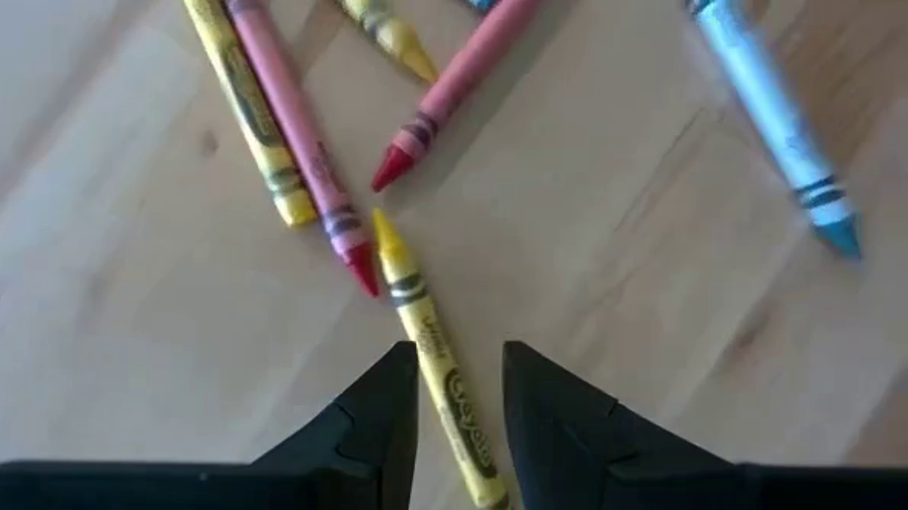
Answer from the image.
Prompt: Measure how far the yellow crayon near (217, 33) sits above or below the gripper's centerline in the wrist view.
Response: Up by 71mm

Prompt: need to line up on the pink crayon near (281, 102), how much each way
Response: Left by 45mm, up by 55mm

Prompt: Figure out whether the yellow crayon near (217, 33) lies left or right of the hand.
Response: Left

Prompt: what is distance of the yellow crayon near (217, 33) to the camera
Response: 124mm

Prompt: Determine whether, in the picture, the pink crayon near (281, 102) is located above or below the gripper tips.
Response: Above

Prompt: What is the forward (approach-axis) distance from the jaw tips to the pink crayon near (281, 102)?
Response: 35mm

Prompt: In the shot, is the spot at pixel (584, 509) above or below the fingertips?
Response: Below

